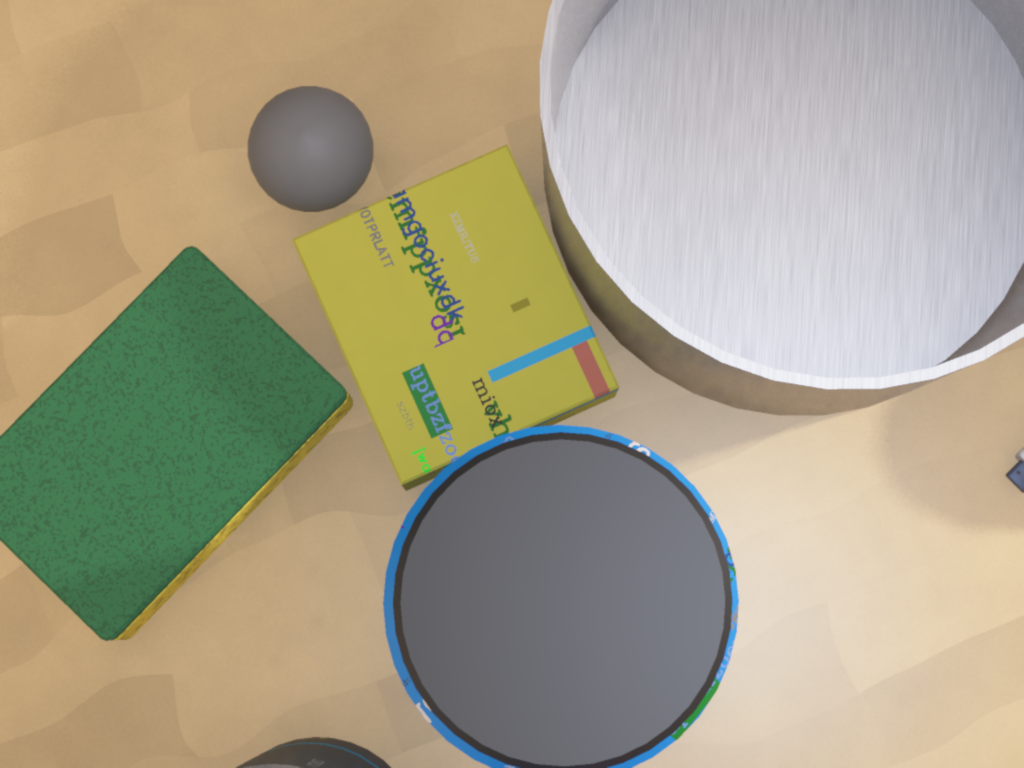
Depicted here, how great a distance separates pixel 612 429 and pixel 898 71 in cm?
15.0

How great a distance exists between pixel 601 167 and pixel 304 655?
0.184 metres

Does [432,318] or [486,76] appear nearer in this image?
[432,318]

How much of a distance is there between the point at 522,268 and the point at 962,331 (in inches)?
5.69

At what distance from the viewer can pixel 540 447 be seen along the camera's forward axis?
46.9 centimetres

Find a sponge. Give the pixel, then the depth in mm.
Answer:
(159, 445), 592 mm

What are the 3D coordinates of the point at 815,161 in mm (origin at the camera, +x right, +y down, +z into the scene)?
(99, -72, 628)

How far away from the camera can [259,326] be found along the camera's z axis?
0.596 m

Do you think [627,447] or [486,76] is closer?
[627,447]

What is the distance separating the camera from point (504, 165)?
0.602m

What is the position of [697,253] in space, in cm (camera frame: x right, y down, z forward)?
(6.0, -4.2, 62.4)

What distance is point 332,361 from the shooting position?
62.4 centimetres

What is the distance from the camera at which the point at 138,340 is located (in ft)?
1.953

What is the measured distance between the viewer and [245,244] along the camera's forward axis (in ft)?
2.063

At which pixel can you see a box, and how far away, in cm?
[455, 315], 59.7 cm

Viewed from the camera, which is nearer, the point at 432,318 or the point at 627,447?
the point at 627,447

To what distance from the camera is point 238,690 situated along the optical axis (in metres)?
0.612

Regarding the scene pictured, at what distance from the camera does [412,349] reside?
595 mm

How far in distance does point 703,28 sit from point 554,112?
66 millimetres
